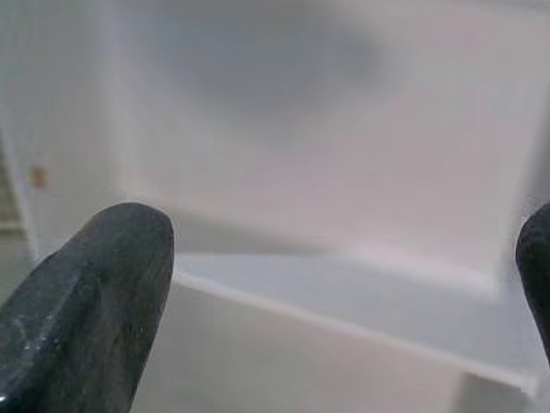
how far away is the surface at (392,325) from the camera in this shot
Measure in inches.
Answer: Around 12.5 inches
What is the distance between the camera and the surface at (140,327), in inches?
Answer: Around 3.5 inches
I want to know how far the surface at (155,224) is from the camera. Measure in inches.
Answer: Around 3.8 inches
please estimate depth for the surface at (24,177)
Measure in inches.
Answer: Around 14.6 inches
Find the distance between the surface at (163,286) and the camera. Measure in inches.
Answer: Around 4.0 inches
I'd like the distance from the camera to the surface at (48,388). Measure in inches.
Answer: Around 2.3 inches
